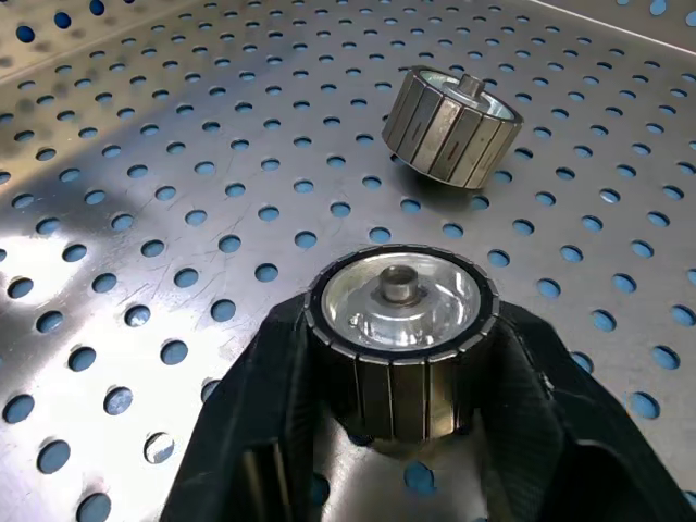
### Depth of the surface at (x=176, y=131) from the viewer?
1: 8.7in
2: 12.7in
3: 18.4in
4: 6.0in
4

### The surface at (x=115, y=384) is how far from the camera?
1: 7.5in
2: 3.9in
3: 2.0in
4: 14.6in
2

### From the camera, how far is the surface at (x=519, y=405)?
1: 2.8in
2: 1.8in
1

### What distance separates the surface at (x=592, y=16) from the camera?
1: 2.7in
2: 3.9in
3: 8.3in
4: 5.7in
3

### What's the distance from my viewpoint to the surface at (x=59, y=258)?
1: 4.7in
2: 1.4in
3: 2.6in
1

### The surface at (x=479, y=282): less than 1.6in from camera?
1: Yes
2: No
2

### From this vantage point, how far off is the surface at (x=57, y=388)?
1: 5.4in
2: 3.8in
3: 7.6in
2

